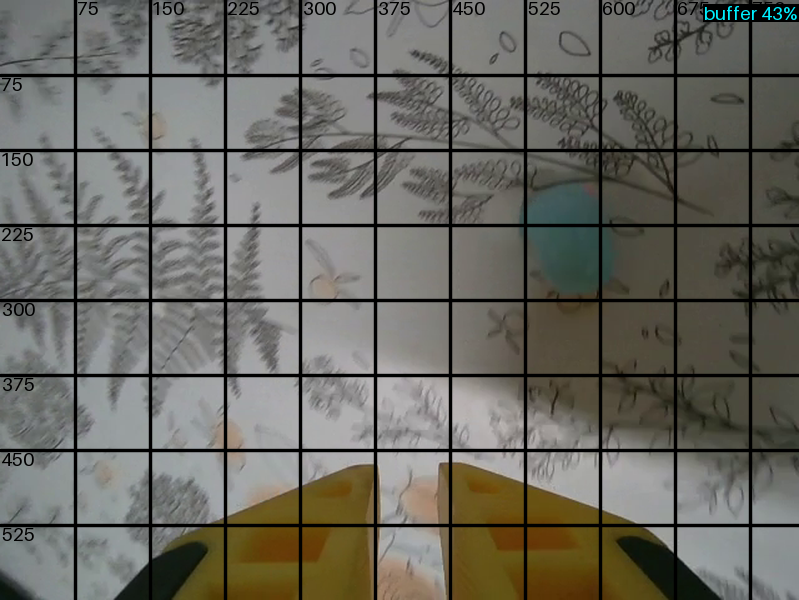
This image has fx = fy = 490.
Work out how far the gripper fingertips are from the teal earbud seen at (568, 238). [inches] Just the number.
2.2

